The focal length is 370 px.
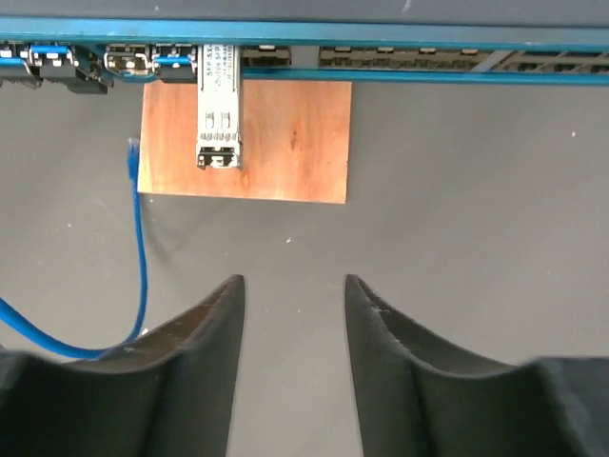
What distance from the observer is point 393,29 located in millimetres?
108

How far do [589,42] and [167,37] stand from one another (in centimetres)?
12.4

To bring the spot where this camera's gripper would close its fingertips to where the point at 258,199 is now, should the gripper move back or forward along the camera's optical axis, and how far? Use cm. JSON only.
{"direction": "forward", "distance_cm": 25.6}

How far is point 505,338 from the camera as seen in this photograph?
0.415m

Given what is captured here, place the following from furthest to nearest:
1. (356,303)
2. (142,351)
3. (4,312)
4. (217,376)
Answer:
1. (4,312)
2. (356,303)
3. (217,376)
4. (142,351)

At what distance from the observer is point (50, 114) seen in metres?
0.400

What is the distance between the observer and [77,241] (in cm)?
40.1

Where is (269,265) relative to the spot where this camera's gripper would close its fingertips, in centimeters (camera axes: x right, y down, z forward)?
(-3.4, 1.6, 25.8)

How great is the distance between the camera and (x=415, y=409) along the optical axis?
6.2 centimetres

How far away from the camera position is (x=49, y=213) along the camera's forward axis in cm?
40.0

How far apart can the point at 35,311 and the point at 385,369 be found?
0.448m

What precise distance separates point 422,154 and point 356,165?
7.5 centimetres

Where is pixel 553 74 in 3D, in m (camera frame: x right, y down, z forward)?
(0.095, -0.060, 0.141)

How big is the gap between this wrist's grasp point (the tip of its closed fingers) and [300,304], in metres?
0.266

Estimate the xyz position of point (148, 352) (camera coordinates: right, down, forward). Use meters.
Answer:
(-0.032, 0.025, 0.075)

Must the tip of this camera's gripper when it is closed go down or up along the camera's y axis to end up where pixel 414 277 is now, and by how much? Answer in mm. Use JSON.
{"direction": "down", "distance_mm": 31}

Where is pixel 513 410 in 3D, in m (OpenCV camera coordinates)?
(0.023, 0.019, 0.040)

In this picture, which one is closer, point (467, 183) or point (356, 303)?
point (356, 303)

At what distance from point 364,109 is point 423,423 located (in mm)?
391

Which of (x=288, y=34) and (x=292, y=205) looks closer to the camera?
(x=288, y=34)

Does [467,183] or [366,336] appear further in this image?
[467,183]

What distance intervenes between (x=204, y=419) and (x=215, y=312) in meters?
0.027

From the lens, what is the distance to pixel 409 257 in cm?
41.1

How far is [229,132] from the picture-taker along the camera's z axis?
0.123 meters

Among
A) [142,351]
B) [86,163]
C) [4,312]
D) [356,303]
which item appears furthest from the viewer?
[86,163]

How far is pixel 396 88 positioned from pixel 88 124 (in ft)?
1.110

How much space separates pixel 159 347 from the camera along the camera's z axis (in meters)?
0.079
